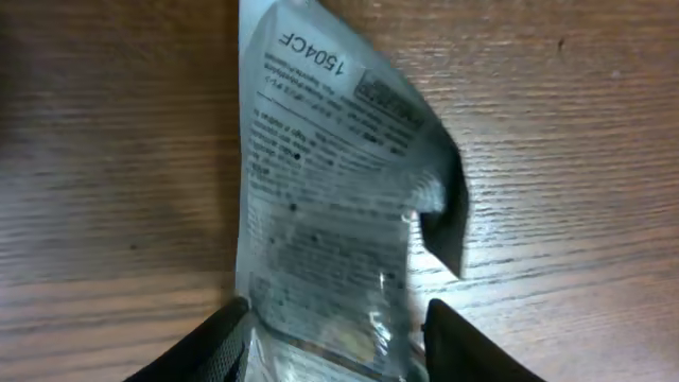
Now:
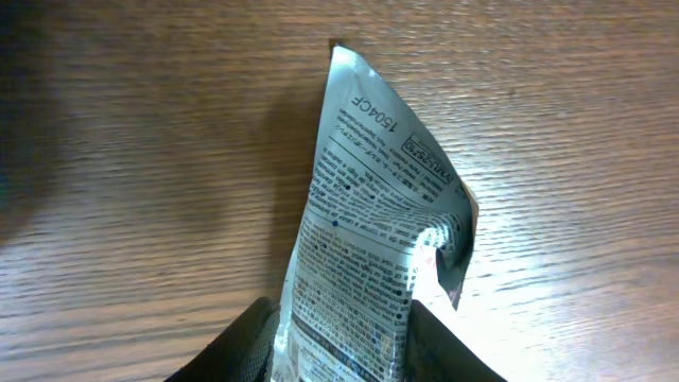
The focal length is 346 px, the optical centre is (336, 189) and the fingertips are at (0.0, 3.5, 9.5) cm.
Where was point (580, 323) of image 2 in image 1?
[601, 315]
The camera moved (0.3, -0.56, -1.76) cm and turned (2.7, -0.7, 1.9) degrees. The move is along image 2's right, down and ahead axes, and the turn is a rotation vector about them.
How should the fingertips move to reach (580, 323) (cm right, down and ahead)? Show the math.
Same point in image 1: (601, 315)
Lens distortion: small
Corrected for the turn = (601, 315) rotated by (-2.7, 0.7, -1.9) degrees = (617, 326)
Parallax in x = 617 - 580 = 37 px
Pixels from centre = 617 - 336 = 281 px
Depth = (focal length × move right - pixels from centre × move ahead) / parallax = (346 × 0.3 - 281 × (-1.76)) / 37 = (103.8 - (-494.56)) / 37 = 598.36 / 37 = 16.2 cm
Right of the camera ≈ 11.6 cm
Down from the camera ≈ 6.3 cm
From the fingertips = (right, down, depth) - fingertips = (11.6, 6.3, 16.2) - (0.0, 3.5, 9.5) = (11.6, 2.8, 6.7) cm
Would the fingertips close on that exact spot? no
